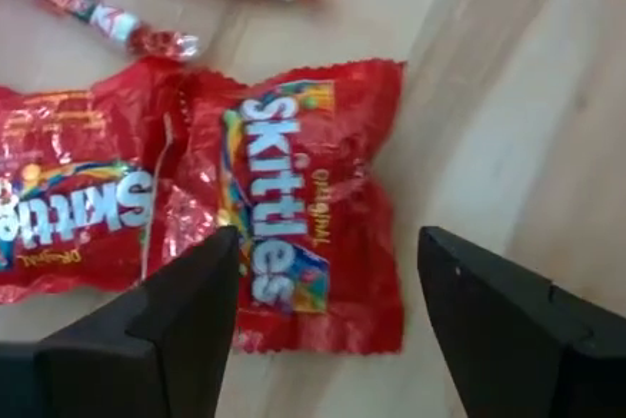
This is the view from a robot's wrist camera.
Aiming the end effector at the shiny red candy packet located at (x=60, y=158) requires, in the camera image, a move up.
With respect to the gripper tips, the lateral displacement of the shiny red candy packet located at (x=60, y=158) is 2.9 inches left.
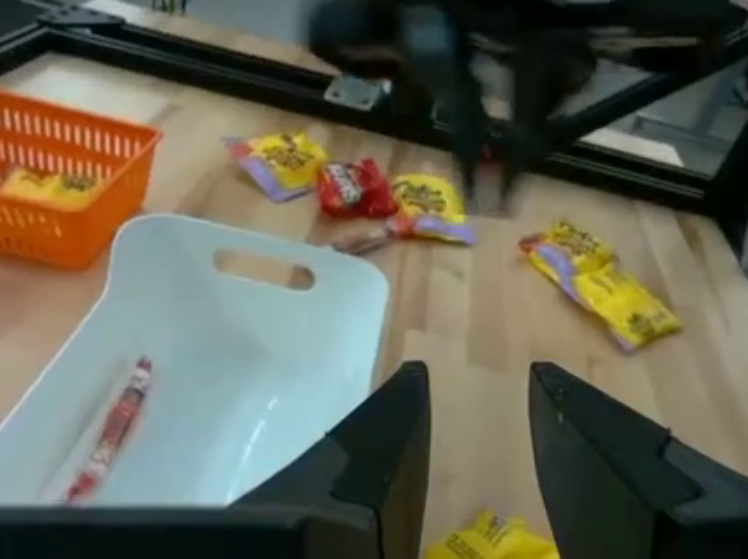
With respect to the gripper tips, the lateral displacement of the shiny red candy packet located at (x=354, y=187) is 2.9 inches left.
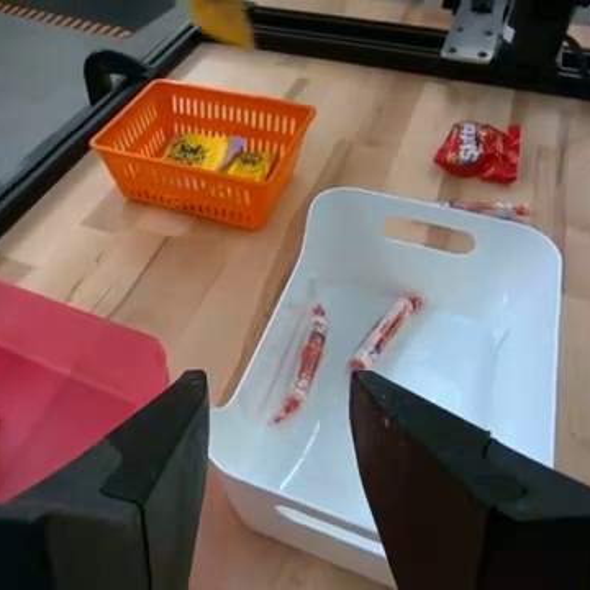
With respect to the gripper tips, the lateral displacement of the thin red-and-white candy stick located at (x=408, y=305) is 4.2 inches right.
